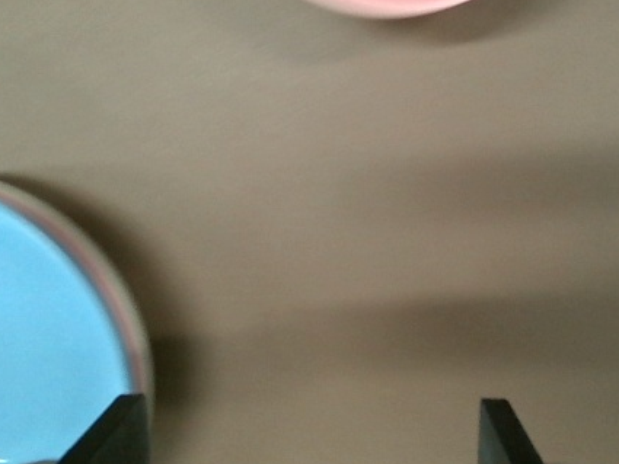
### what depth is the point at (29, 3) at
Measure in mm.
281

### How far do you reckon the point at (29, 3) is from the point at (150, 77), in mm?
71

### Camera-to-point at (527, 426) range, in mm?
276

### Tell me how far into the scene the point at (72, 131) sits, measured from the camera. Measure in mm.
291

